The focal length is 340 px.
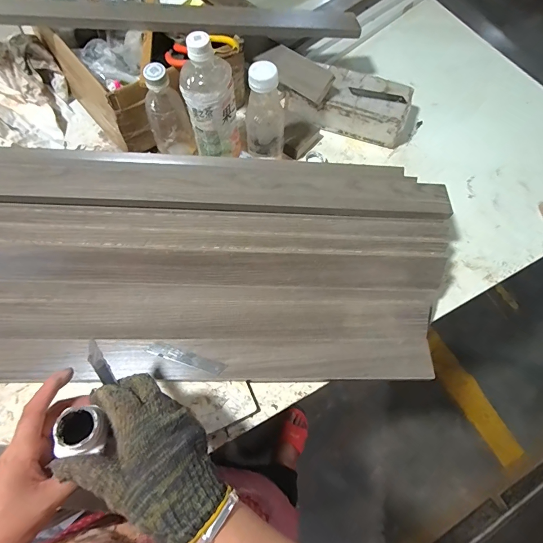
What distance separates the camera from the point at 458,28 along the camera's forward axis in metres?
0.778

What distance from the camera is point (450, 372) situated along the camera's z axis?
1.301m

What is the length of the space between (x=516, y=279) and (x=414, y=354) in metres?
1.506

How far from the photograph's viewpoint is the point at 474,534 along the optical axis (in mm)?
1015

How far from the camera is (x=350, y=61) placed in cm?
74.8

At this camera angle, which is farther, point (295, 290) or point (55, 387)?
point (295, 290)

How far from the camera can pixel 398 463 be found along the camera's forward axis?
1.192 meters

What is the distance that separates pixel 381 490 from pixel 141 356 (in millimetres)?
1120

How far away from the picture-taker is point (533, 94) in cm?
68.7

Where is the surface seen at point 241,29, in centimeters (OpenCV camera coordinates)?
(-4.9, -40.2, 56.5)

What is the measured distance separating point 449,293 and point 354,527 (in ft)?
3.337

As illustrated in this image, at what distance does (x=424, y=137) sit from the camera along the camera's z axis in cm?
65.3

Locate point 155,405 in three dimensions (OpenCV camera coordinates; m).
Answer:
(-0.100, 0.115, 0.291)

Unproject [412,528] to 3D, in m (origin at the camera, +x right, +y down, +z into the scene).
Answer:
(0.466, 0.850, 1.126)

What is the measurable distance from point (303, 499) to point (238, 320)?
107.6 centimetres

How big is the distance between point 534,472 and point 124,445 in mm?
1450

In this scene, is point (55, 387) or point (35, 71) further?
point (35, 71)

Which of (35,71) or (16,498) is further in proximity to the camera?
(35,71)

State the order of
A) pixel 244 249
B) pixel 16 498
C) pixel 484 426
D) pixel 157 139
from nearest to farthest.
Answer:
pixel 16 498, pixel 244 249, pixel 157 139, pixel 484 426

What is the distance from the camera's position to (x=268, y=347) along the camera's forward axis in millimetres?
441

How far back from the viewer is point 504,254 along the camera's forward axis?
545mm

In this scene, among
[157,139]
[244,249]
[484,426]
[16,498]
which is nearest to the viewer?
[16,498]

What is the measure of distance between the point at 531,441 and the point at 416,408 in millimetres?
471
